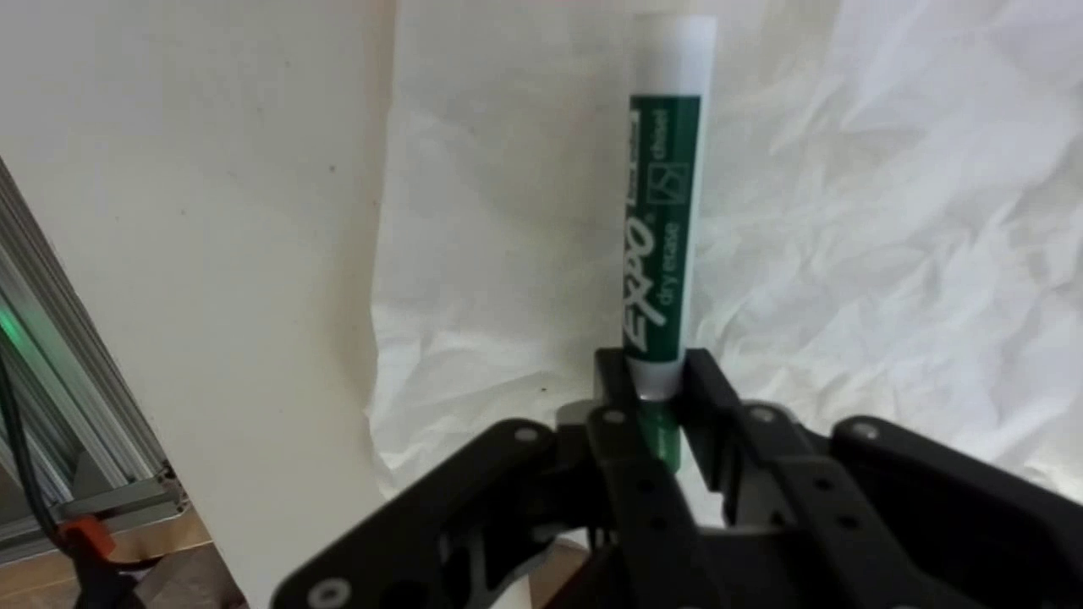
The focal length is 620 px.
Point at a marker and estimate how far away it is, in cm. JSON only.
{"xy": [671, 35], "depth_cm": 12.4}
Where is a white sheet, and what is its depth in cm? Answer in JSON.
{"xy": [889, 284], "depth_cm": 17.9}
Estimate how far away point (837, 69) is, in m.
0.159
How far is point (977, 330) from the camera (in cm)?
18.3
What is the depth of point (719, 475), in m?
0.140
